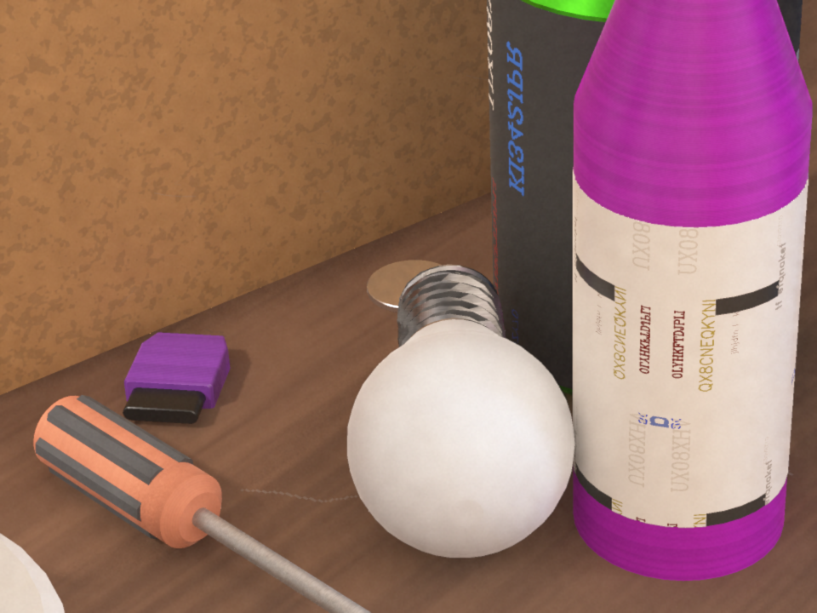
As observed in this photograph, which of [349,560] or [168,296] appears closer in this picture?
[349,560]

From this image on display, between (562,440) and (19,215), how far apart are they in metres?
0.152

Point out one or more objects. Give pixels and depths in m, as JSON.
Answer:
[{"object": "screwdriver", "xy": [156, 489], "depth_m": 0.471}, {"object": "bulb", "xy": [459, 425], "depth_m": 0.443}]

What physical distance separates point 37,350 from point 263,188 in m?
0.074

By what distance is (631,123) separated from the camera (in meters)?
0.410

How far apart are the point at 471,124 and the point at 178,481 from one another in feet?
0.560

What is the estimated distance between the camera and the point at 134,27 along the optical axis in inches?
20.22

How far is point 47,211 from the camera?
1.708ft

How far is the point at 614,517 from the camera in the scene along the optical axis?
18.17 inches

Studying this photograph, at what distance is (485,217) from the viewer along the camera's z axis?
60.1 cm

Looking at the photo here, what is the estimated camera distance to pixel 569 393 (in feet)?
1.719

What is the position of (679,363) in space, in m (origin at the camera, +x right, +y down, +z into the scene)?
(0.056, 0.012, 0.433)

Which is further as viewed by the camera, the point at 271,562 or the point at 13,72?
the point at 13,72

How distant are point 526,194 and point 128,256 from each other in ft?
0.360

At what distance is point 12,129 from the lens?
0.505 m

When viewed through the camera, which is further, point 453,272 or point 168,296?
point 168,296

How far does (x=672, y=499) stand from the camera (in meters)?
0.452

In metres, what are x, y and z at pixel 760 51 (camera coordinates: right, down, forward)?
(0.068, -0.049, 0.406)
